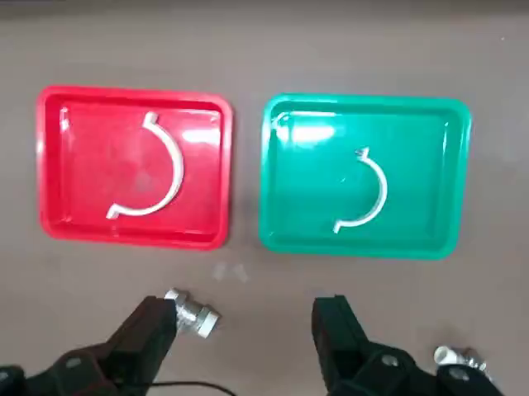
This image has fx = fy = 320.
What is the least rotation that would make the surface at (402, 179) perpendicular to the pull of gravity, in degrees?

0°.

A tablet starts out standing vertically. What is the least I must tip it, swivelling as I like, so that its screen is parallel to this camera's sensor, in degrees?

83°.

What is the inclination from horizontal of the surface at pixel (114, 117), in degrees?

0°.

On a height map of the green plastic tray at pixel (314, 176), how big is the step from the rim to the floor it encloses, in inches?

0.9 inches.

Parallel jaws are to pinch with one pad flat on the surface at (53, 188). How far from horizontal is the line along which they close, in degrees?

34°.

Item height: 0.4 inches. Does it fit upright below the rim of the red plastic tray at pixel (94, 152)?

Yes.

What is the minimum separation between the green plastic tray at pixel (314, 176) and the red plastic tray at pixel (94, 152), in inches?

2.0 inches.

